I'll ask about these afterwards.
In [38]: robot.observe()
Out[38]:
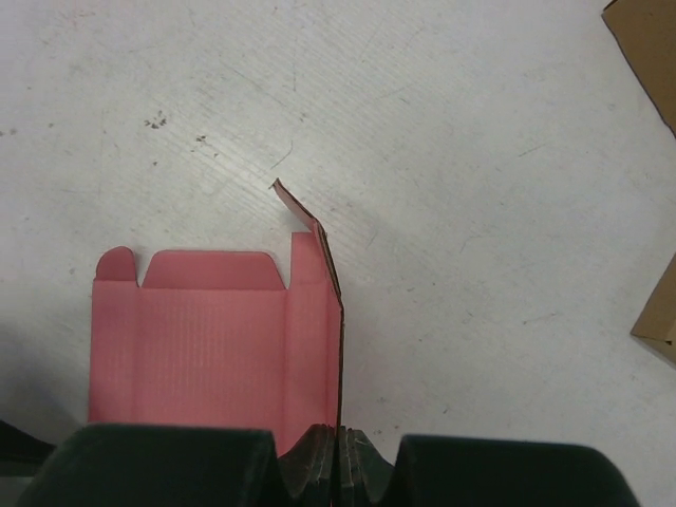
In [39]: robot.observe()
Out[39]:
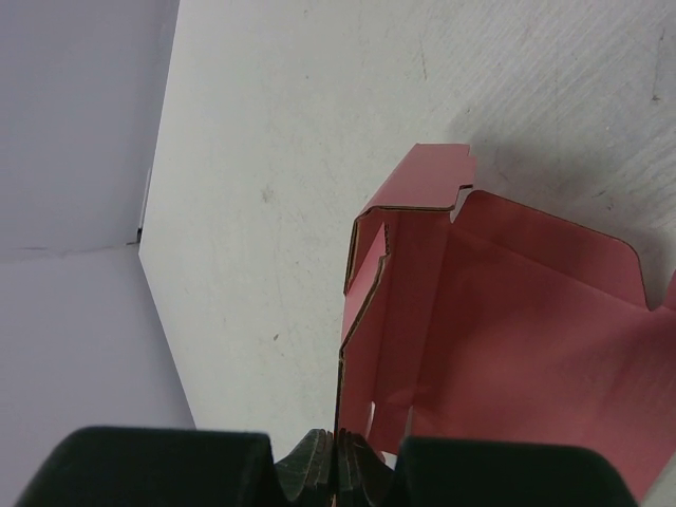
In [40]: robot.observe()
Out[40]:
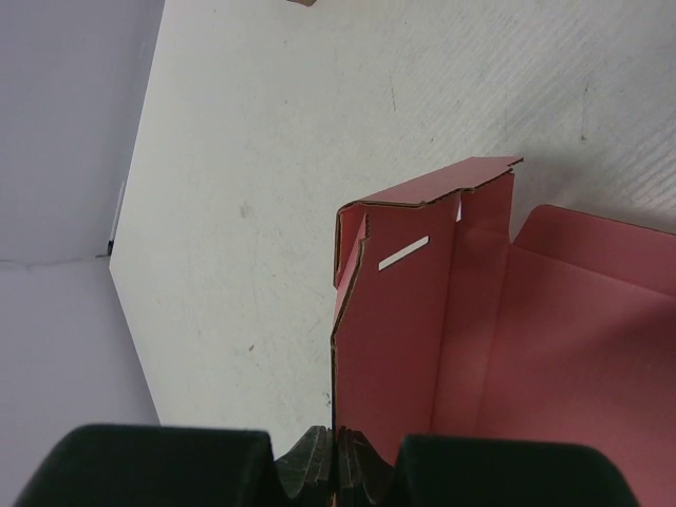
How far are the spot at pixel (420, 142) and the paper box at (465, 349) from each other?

0.101 m

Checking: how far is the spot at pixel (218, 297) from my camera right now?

0.430 m

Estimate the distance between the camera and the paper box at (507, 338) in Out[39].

0.174 m

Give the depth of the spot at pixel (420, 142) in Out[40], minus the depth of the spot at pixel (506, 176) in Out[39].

0.037 m

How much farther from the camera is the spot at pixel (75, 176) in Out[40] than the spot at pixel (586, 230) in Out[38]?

0.407 m

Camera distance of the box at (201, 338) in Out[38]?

0.238 m

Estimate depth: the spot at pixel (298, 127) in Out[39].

0.285 m

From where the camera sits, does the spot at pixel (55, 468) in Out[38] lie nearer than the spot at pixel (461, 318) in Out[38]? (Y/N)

Y

